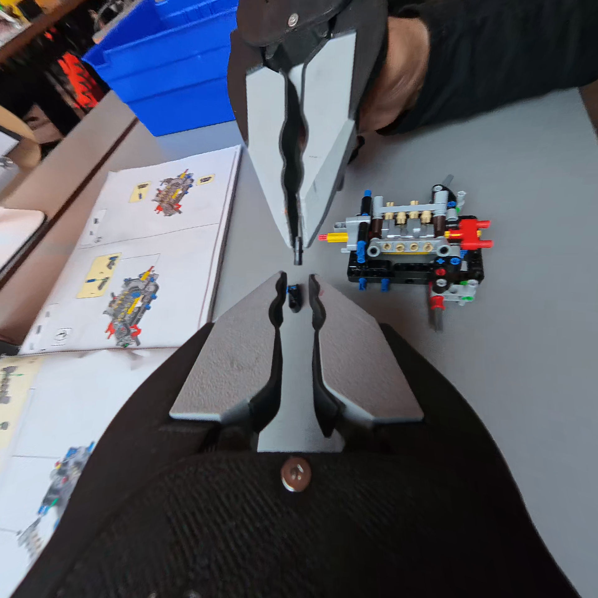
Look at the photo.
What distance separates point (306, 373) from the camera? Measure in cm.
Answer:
17
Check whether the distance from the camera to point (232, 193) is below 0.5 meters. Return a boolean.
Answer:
True
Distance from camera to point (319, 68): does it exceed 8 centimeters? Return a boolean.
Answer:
True
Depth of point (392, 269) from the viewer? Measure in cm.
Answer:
18
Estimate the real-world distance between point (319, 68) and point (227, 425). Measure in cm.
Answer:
16
